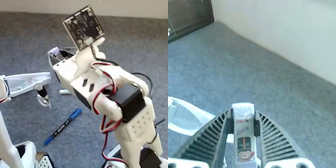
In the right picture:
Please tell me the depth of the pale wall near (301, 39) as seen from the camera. About 47.4 cm
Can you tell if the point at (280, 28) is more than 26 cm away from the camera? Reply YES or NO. YES
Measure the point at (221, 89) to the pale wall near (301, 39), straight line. About 28.3 cm
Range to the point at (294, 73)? About 51.4 cm
